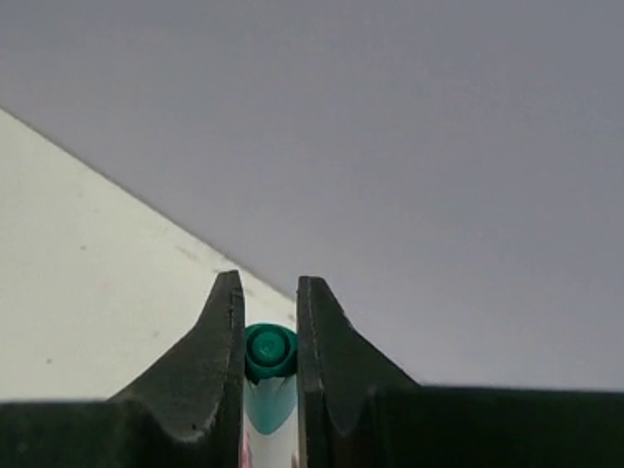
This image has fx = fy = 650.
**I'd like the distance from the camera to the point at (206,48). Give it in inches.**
It's roughly 17.6 in from the lens.

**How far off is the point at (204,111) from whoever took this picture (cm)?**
Roughly 48.2 cm.

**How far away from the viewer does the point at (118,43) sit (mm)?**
491 mm.

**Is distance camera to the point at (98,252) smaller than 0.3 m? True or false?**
False.

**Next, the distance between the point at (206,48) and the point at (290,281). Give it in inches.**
They're about 8.0 in apart.

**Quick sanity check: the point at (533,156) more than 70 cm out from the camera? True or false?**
False.

